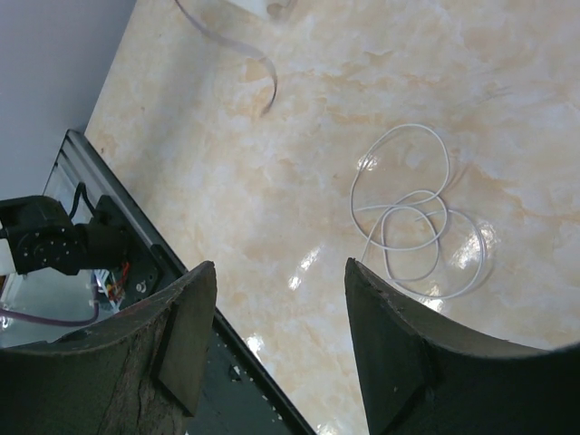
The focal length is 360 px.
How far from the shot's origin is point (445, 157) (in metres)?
0.272

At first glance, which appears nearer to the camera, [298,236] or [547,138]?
[547,138]

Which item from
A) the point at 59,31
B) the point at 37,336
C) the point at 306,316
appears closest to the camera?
the point at 306,316

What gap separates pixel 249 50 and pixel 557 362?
1.419ft

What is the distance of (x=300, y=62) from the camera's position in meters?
0.364

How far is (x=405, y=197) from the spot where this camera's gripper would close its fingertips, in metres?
0.175

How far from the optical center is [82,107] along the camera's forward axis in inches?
25.68

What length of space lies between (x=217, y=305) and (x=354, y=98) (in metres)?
0.263

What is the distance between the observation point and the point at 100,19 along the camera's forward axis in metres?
0.587

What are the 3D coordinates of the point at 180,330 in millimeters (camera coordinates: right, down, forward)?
(-30, 30, 96)

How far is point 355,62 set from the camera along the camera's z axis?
1.071ft

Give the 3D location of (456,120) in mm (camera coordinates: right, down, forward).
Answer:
(128, -77, 271)

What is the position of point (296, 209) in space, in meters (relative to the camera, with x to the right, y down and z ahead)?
(0.007, -0.011, 0.350)

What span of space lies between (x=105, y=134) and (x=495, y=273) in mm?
592

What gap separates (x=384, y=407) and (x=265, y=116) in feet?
1.107

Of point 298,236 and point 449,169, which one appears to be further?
point 298,236

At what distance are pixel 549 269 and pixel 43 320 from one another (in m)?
0.757

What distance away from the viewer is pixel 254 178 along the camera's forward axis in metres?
0.386

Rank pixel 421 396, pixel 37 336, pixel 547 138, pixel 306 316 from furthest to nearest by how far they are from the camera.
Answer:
pixel 37 336 → pixel 306 316 → pixel 547 138 → pixel 421 396

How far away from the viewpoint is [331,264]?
0.322 meters

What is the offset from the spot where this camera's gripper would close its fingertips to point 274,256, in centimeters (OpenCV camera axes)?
(-1.2, 1.6, 21.2)

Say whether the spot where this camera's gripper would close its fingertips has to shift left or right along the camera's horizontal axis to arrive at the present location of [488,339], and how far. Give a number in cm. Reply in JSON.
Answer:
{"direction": "right", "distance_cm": 4.5}

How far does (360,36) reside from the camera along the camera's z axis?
0.326 m

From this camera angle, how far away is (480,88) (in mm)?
263

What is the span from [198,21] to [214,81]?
100 millimetres

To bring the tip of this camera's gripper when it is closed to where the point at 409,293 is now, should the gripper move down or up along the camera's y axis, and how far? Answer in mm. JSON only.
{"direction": "down", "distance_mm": 37}

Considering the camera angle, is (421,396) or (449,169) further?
(449,169)
